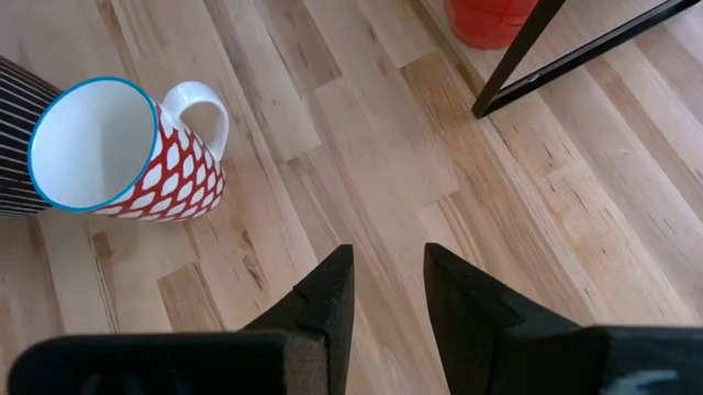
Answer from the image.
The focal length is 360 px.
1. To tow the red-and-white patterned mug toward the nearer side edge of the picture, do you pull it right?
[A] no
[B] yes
[A] no
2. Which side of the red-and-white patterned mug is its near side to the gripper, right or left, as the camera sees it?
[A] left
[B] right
[B] right
